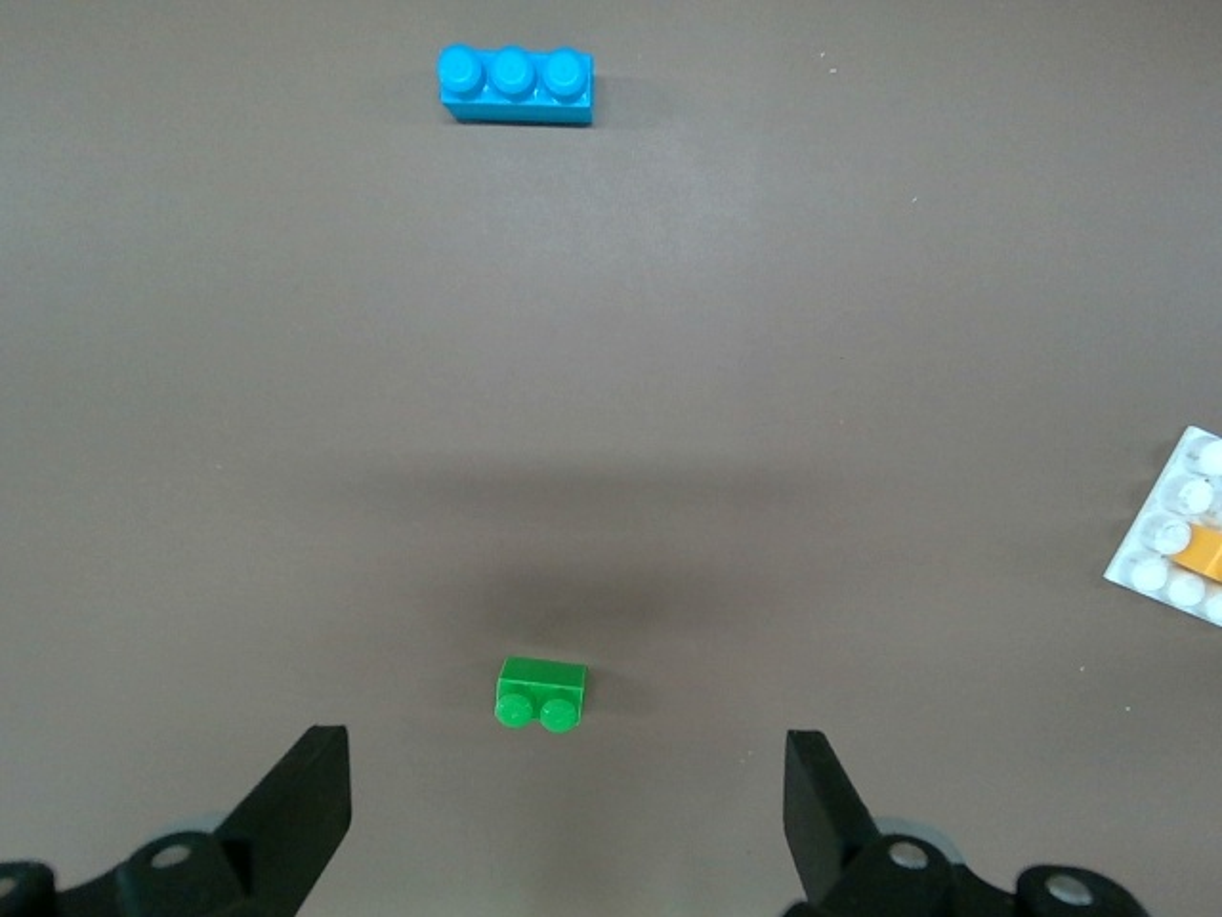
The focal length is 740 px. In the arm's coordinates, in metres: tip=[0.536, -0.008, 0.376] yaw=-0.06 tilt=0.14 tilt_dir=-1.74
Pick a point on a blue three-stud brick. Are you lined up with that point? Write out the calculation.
Blue three-stud brick: pixel (518, 83)
Where the gripper would land: (609, 435)
Error right in the picture ≈ -0.049 m
Error up in the picture ≈ 0.224 m
Picture right, in the arm's axes = (cos(yaw), sin(yaw)) = (cos(-0.06), sin(-0.06)) = (0.998, -0.060)
Picture up, in the arm's axes = (-sin(yaw), cos(yaw)) = (0.060, 0.998)
Move = error right × picture right + error up × picture up = -0.049 × (0.998, -0.060) + 0.224 × (0.060, 0.998) = (-0.035, 0.226) m
Goal = tip + move = (0.536, -0.008) + (-0.035, 0.226) = (0.501, 0.218) m
Distance to move = √((-0.035)² + 0.226²) = 0.229 m
Lined up (within 0.02 m)? 0.229 ≥ 0.02, so no
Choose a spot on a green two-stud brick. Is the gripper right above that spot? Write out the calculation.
Green two-stud brick: pixel (541, 692)
Where the gripper would land: (609, 435)
Error right in the picture ≈ -0.052 m
Error up in the picture ≈ -0.177 m
Picture right, in the arm's axes = (cos(yaw), sin(yaw)) = (cos(-0.06), sin(-0.06)) = (0.998, -0.060)
Picture up, in the arm's axes = (-sin(yaw), cos(yaw)) = (0.060, 0.998)
Move = error right × picture right + error up × picture up = -0.052 × (0.998, -0.060) + (-0.177) × (0.060, 0.998) = (-0.063, -0.174) m
Goal = tip + move = (0.536, -0.008) + (-0.063, -0.174) = (0.473, -0.182) m
Distance to move = √((-0.063)² + (-0.174)²) = 0.185 m
Lined up (within 0.02 m)? 0.185 ≥ 0.02, so no
